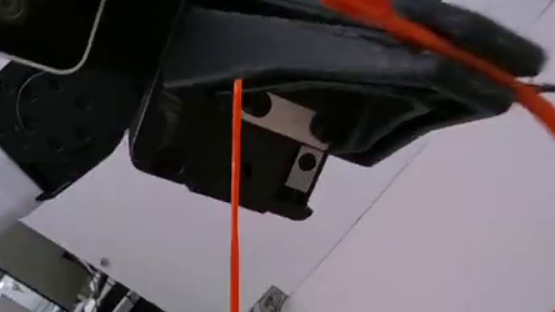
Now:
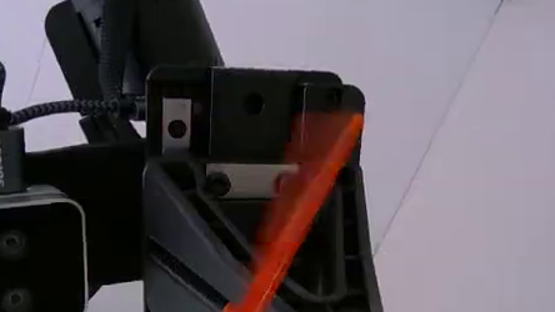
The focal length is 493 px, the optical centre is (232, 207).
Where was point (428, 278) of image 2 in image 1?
[404, 258]
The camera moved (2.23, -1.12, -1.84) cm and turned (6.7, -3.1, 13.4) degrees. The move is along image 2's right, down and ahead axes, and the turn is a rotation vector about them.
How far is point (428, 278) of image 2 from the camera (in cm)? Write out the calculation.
In image 1: (404, 258)
Lens distortion: small
Without the rotation = (404, 258) rotated by (-6.7, 3.1, -13.4) degrees = (451, 272)
Shift in x = 451 − 428 = 23 px
Pixels from centre = 451 − 232 = 219 px
Depth = (focal length × move right − pixels from centre × move ahead) / shift = (493 × 2.23 − 219 × (-1.84)) / 23 = (1099.39 − (-402.96)) / 23 = 1502.35 / 23 = 65.3 cm
